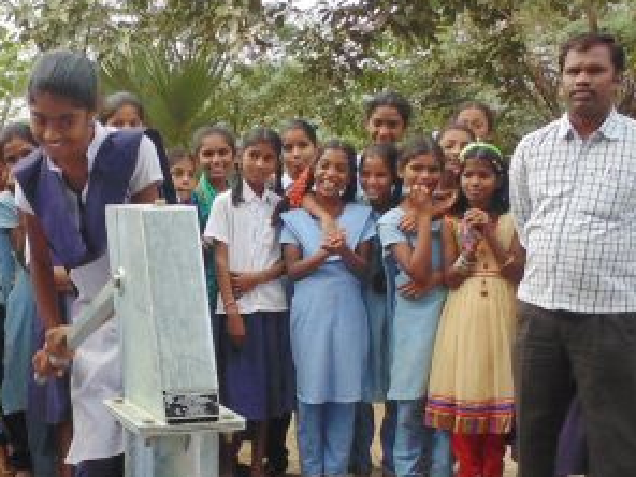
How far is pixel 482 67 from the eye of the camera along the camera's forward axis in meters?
12.4

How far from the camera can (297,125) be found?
7.15 metres

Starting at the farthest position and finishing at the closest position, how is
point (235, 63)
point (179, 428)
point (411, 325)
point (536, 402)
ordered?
point (235, 63) → point (411, 325) → point (536, 402) → point (179, 428)

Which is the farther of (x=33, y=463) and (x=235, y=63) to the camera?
(x=235, y=63)

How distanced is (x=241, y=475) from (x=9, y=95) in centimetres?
490

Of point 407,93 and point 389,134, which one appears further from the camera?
point 407,93

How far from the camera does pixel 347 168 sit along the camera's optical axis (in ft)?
22.5

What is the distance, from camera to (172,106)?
8.61 meters

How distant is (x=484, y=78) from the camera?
12.5 m

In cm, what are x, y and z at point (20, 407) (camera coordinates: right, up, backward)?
(-150, -85, -682)

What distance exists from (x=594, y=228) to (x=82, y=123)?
2.25m

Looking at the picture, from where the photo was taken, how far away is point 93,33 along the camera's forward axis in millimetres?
9249

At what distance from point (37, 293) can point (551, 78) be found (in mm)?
9200

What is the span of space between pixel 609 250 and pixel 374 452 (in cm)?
346

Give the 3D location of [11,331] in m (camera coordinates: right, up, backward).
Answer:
(-1.49, -0.45, -6.59)

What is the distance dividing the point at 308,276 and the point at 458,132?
4.05 feet

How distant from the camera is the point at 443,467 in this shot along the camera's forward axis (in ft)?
22.1

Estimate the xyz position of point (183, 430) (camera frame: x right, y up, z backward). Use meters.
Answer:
(-0.23, -0.33, -2.35)

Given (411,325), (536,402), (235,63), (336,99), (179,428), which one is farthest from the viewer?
(336,99)

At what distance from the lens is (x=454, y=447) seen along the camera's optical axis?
6.61 metres

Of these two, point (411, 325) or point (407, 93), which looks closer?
point (411, 325)

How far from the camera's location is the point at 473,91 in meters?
13.8

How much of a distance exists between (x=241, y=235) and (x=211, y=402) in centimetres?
447
